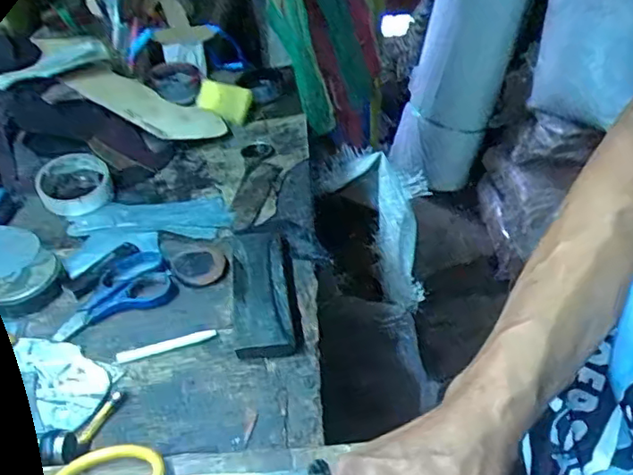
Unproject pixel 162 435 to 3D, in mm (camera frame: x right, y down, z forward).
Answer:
(-118, 152, 448)

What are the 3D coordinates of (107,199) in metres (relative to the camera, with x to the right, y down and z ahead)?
(-0.253, -0.046, 0.707)

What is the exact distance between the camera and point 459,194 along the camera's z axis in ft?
6.617

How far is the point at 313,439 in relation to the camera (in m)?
0.441

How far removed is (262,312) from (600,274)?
11.31 inches

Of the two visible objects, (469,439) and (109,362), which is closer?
(469,439)

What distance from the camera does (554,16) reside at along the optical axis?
5.026 ft

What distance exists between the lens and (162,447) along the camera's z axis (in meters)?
0.440

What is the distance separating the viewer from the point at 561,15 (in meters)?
1.527

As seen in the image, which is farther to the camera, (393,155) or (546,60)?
(393,155)

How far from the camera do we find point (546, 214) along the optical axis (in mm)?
1637

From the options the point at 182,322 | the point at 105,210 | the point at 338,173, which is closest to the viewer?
the point at 182,322

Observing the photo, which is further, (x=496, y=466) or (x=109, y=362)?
(x=109, y=362)

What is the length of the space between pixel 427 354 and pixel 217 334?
1151 mm

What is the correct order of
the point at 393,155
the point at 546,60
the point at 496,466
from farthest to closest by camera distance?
1. the point at 393,155
2. the point at 546,60
3. the point at 496,466

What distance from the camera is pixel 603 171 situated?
1.181ft

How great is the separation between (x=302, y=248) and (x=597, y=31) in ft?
4.323

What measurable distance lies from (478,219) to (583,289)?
5.532 ft

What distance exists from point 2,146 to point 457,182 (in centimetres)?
155.3

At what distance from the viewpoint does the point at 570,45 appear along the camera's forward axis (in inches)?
61.12

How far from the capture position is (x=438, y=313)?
169.1cm

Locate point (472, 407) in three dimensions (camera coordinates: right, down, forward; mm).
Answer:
(83, 90, 310)

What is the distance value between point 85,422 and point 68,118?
0.465m
